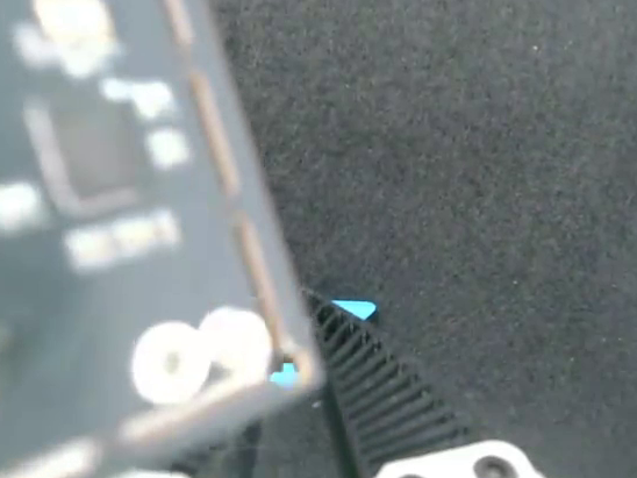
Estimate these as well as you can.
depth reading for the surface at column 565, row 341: 0.155m
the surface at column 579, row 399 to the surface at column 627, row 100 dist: 0.089m
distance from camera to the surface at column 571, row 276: 0.154m
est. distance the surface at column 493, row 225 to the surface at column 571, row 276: 0.028m
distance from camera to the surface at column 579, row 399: 0.155m
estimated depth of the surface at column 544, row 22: 0.152m
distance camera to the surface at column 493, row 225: 0.153m
